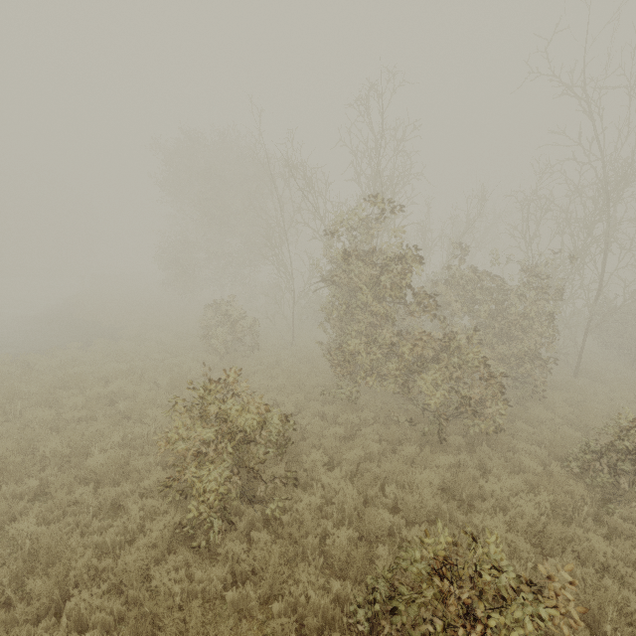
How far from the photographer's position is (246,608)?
446 cm

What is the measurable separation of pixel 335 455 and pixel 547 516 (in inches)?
176

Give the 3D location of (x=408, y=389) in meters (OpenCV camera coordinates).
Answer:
(2.60, 2.04, 9.11)

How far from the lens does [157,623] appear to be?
3963mm

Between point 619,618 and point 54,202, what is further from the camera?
point 54,202

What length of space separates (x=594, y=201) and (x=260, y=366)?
16.0m

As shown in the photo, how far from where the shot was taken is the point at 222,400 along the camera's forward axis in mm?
5754

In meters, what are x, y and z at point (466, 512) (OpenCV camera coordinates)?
(3.05, 3.99, 6.53)

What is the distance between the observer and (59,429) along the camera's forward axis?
834cm

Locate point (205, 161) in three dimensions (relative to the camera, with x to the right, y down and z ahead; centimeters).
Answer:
(-920, -1277, 2594)

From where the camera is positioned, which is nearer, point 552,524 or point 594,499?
point 552,524

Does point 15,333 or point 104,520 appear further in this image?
point 15,333

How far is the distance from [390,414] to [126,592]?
23.8 ft

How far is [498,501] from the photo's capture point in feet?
21.4

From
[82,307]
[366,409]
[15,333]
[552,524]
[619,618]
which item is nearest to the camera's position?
[619,618]

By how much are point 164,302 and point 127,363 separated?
17.6 meters

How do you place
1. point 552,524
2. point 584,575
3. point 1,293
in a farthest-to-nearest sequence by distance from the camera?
point 1,293 > point 552,524 > point 584,575

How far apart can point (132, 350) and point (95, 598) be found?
40.8 ft

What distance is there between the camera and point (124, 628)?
4137 millimetres

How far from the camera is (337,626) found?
4.16 metres

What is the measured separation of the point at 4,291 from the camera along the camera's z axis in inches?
1323
